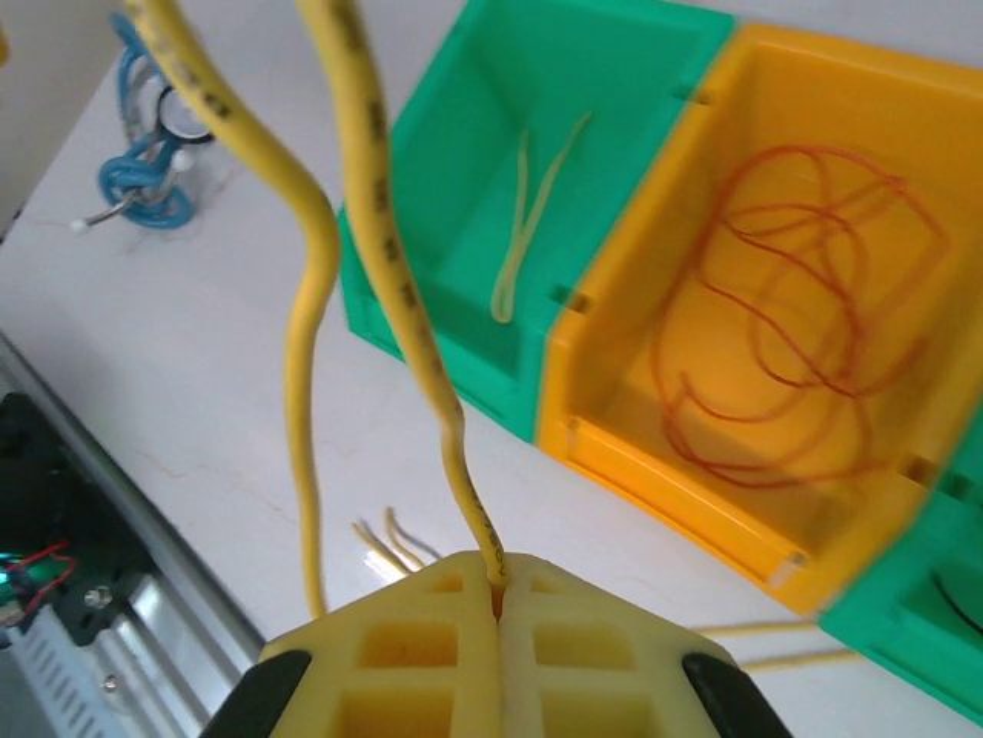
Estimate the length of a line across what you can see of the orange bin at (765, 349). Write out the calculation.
Physical span ≈ 17.9 cm
Edges: (672, 524), (946, 64)
Span in the image = √((946 - 672)² + (524 - 64)²) = 535 px
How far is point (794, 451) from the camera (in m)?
0.249
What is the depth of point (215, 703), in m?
0.332
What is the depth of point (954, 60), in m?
0.264
